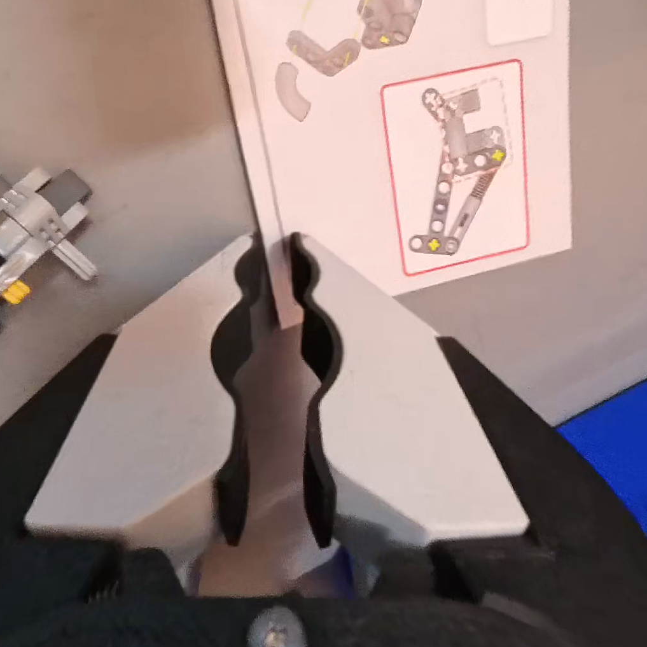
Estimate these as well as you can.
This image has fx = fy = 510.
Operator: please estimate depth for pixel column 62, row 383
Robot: 81 millimeters
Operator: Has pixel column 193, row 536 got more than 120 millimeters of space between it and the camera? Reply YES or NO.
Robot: NO
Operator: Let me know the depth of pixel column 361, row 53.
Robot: 139 millimeters
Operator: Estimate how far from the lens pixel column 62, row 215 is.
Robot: 121 millimeters
